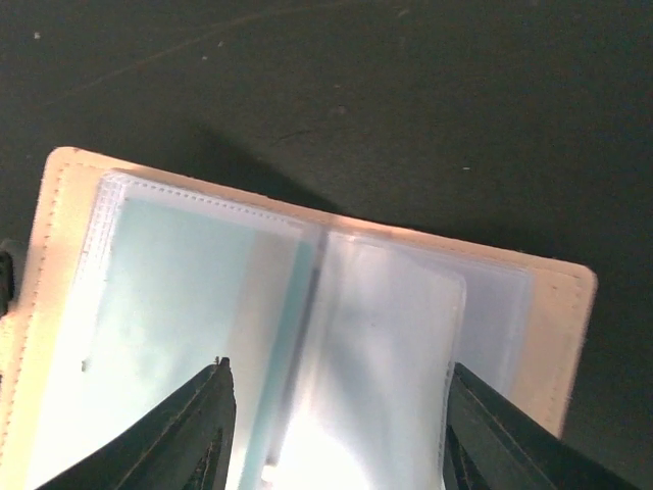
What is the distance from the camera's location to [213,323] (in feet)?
0.358

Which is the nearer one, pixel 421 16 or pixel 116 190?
pixel 116 190

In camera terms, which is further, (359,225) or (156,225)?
(359,225)

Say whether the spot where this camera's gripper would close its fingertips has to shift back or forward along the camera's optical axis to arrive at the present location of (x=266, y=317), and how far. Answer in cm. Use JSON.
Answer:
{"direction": "forward", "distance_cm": 1.9}

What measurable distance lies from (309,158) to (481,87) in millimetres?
59

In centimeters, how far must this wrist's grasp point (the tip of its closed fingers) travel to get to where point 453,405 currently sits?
2.8

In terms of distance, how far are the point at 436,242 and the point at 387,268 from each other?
0.021 meters

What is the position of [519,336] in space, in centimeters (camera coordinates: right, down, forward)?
(5.9, 2.7, 11.8)

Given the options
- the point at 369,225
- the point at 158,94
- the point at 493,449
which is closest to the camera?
the point at 493,449

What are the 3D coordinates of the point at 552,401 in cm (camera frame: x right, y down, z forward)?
(6.8, 4.6, 11.7)

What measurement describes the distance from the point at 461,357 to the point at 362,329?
0.032 meters

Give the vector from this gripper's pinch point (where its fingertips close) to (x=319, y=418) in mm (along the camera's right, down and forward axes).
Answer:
(-3, 15, 17)

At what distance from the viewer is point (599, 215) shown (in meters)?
0.117

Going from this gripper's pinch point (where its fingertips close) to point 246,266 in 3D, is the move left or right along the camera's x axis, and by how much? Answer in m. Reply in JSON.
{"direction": "left", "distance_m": 0.024}

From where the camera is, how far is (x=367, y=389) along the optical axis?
107 mm

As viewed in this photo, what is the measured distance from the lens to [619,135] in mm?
117

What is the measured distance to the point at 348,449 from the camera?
107 millimetres

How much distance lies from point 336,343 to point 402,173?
0.058 meters

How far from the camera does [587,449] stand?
0.116 metres

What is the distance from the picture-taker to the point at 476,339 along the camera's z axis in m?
0.117

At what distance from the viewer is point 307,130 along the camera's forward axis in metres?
0.137

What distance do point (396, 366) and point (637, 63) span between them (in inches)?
4.44

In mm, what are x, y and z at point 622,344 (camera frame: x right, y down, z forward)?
(88, 29, 115)

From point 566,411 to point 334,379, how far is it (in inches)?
2.79

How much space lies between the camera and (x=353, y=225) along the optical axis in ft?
0.425

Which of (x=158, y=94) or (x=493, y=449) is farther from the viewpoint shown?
(x=158, y=94)

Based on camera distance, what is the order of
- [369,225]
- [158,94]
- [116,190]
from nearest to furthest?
[116,190] → [369,225] → [158,94]
